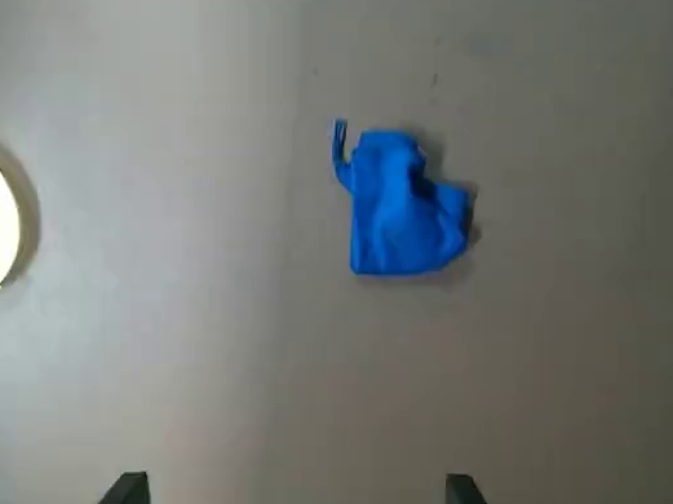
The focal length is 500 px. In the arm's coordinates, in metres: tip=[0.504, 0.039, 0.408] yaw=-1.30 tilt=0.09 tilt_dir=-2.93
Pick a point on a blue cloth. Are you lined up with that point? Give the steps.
Blue cloth: pixel (411, 217)
Going straight down, the gripper lands at: (323, 277)
Gap right in the image: about 0.089 m
Gap up in the image: about 0.065 m
Image right, in the arm's axes = (cos(yaw), sin(yaw)) = (cos(-1.30), sin(-1.30)) = (0.267, -0.964)
Image up, in the arm's axes = (-sin(yaw), cos(yaw)) = (0.964, 0.267)
Move = gap right * image right + gap up * image up = 0.089 * (0.267, -0.964) + 0.065 * (0.964, 0.267) = (0.086, -0.068) m
New position = tip + move = (0.504, 0.039) + (0.086, -0.068) = (0.590, -0.029) m
Distance to move = sqrt(0.086^2 + (-0.068)^2) = 0.110 m
Lined up (within 0.02 m)? 0.110 >= 0.02, so no
